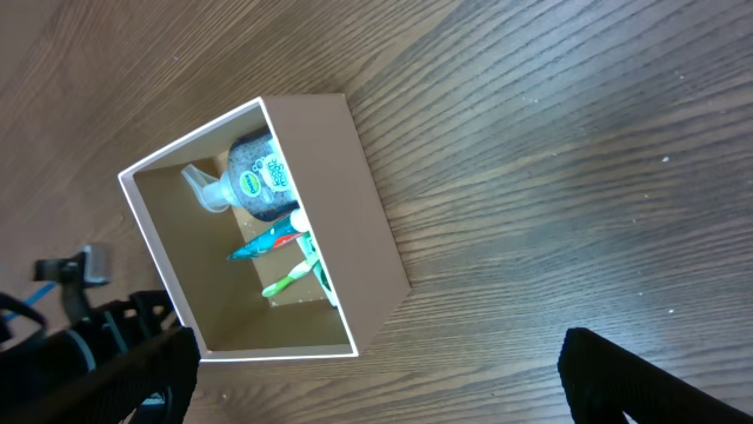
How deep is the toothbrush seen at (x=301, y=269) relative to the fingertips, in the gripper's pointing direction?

roughly 0.249 metres

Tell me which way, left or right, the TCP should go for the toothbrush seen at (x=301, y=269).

left

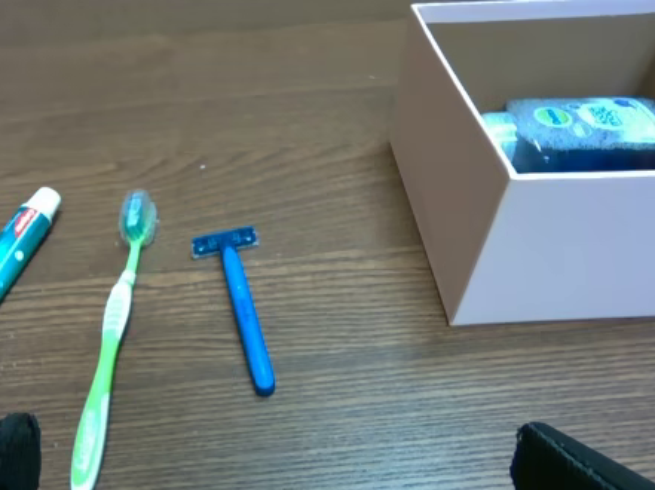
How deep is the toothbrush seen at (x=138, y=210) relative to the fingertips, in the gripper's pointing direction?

roughly 0.221 metres

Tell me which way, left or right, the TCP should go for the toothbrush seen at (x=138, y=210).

left

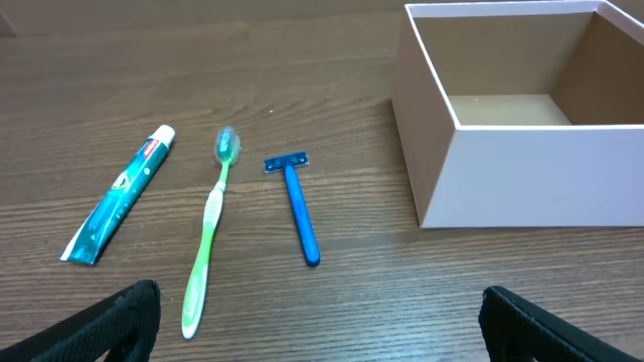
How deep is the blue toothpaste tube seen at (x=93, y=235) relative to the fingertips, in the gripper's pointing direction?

roughly 0.135 metres

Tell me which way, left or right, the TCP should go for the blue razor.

left

